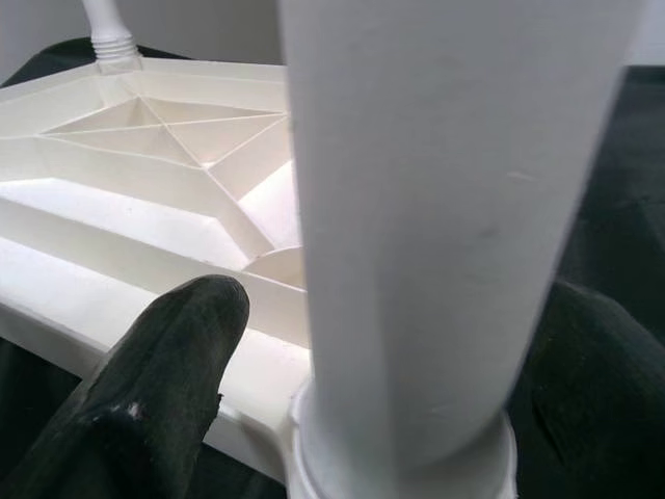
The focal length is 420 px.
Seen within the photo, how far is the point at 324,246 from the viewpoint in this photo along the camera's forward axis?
0.058 metres

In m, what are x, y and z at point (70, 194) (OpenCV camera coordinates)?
(-0.162, -0.031, 0.259)

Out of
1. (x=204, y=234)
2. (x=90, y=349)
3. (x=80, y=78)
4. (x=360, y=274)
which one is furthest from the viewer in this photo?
(x=80, y=78)

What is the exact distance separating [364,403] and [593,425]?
1.45 inches

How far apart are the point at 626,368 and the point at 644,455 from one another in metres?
0.012

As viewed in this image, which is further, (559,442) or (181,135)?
(181,135)

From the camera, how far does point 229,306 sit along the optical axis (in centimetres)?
8.8

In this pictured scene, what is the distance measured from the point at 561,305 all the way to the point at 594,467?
26 mm

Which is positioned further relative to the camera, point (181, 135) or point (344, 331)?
point (181, 135)

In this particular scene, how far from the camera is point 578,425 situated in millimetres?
69

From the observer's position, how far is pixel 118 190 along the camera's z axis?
25.7 cm

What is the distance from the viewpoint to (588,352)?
68 mm

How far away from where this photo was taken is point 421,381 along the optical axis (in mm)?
62

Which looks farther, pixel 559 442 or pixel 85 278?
pixel 85 278

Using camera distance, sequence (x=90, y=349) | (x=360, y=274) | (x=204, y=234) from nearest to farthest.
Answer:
1. (x=360, y=274)
2. (x=90, y=349)
3. (x=204, y=234)

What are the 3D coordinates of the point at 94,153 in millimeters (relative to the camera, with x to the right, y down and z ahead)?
(-145, -56, 255)

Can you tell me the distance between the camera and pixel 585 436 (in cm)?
6.7

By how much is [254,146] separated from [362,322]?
0.727ft

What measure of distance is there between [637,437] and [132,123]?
376 mm

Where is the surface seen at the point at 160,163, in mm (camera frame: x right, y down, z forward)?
(-96, -46, 235)

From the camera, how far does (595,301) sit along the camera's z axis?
0.073m

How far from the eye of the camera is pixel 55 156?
26.8cm
